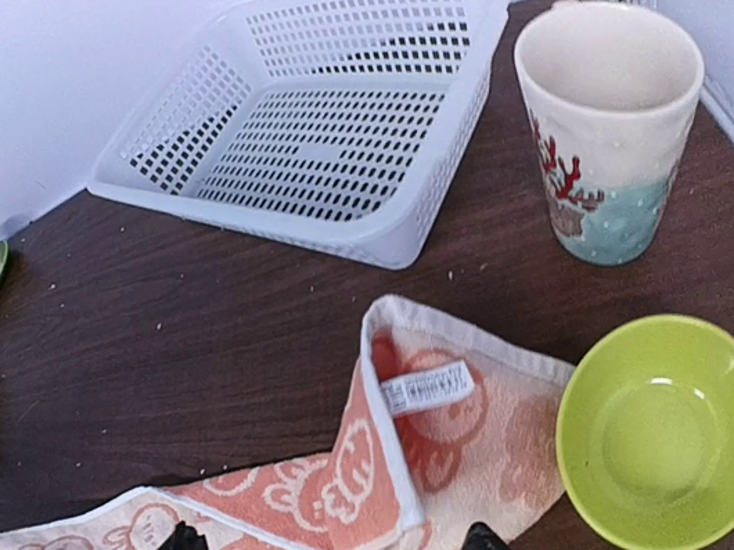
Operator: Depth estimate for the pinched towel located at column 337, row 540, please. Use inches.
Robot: 9.2 inches
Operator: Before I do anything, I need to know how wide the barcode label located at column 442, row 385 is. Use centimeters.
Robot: 1.8 centimeters
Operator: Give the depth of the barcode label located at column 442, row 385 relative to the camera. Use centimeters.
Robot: 21.7 centimeters
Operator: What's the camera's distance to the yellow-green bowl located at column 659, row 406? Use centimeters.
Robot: 20.4 centimeters
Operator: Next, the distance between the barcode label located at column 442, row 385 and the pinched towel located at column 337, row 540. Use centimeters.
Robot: 10.4 centimeters
